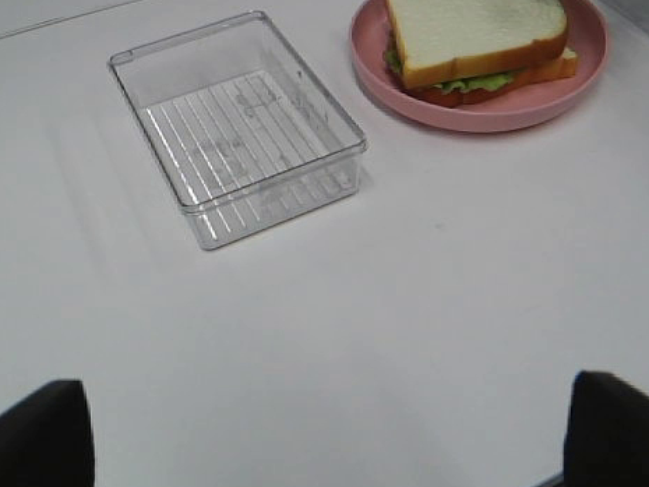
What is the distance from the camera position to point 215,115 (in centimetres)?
56.2

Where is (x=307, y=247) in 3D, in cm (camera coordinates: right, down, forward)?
(-1.1, 0.3, 46.7)

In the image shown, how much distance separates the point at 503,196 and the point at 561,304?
0.096m

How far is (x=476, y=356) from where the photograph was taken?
15.93 inches

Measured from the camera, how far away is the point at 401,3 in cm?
55.7

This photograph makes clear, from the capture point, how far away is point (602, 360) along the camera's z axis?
0.399 m

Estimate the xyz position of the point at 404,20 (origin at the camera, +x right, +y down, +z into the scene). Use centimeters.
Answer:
(6.2, -17.5, 54.2)

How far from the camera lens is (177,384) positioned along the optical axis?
0.403 m

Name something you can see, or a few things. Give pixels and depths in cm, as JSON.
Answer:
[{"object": "sandwich", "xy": [476, 23], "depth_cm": 53.4}]

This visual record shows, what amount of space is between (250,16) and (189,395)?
0.317 m

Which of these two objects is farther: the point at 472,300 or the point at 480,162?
the point at 480,162

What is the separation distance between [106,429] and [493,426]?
0.214 meters

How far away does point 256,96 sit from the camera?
0.575 metres

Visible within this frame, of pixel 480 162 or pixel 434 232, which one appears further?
pixel 480 162

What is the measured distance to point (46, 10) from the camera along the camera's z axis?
0.677 metres

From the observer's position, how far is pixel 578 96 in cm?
51.8

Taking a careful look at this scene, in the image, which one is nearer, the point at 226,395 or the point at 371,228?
the point at 226,395

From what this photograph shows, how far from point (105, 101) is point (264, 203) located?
0.210 metres
